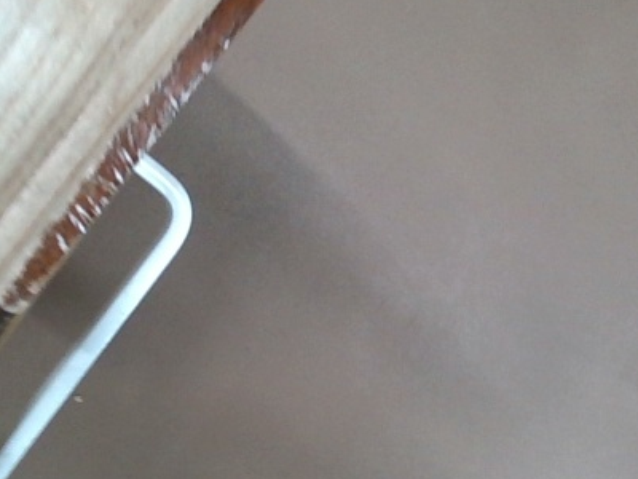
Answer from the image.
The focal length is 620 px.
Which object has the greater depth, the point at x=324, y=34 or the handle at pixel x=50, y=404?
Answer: The point at x=324, y=34, it's more distant.
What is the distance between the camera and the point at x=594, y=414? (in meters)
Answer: The camera is 0.491 m from the point at x=594, y=414.
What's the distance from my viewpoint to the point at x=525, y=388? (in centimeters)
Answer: Looks like 46.4 cm.
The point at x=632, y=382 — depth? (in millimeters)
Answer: Roughly 500 mm.
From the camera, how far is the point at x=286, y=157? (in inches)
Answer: I'd estimate 15.1 in.
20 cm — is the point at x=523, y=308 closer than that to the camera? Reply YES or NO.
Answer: NO.
